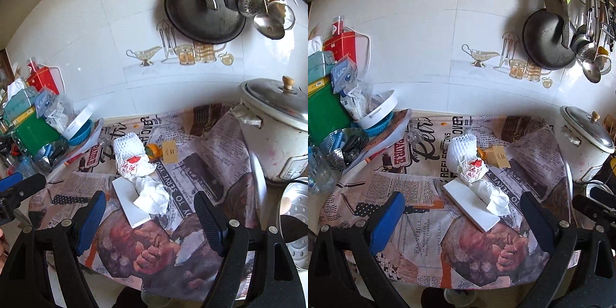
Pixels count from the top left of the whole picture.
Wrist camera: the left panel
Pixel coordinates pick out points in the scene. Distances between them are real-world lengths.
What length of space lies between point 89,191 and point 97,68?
47.2cm

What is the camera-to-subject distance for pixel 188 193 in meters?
0.339

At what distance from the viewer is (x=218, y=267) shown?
195 millimetres

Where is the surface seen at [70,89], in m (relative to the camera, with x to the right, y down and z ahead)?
(-0.402, -0.319, 0.577)

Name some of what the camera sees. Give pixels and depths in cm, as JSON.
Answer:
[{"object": "small tan card", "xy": [170, 151], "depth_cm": 39.3}, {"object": "white flat box", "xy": [130, 204], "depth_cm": 33.2}]

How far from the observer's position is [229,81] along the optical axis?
0.406 metres

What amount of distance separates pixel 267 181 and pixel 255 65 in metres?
0.370

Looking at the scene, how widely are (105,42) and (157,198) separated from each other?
0.551 metres

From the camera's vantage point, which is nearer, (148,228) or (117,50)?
(148,228)

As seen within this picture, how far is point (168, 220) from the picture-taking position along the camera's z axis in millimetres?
300

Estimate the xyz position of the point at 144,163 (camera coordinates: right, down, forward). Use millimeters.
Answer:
(-23, 24, 368)

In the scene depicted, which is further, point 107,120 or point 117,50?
point 107,120

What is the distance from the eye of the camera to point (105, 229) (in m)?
0.307

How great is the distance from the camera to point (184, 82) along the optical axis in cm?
46.0

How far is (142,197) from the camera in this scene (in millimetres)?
316

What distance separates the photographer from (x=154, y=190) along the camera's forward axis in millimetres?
331

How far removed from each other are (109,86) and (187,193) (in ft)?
1.639

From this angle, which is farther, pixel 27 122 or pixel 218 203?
pixel 27 122
